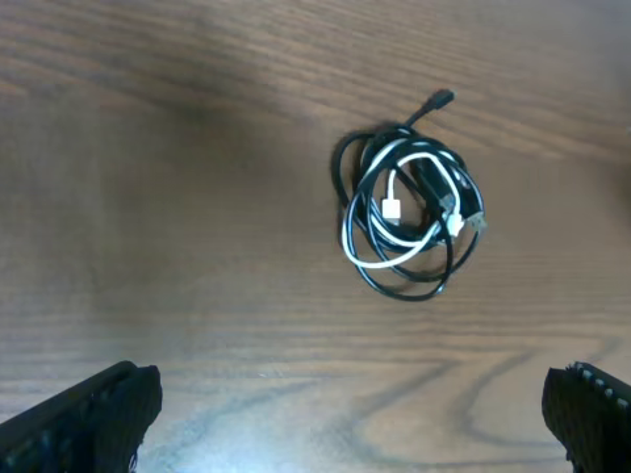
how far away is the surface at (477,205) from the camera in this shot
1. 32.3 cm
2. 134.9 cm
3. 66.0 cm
1
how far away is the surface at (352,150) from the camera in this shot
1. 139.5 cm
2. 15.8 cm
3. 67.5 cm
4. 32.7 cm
4
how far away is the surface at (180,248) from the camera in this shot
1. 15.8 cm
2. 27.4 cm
2
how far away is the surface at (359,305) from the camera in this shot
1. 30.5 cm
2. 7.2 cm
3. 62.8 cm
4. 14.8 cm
1
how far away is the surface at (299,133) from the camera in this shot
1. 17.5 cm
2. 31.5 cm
2
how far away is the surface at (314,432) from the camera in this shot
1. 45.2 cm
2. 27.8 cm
2
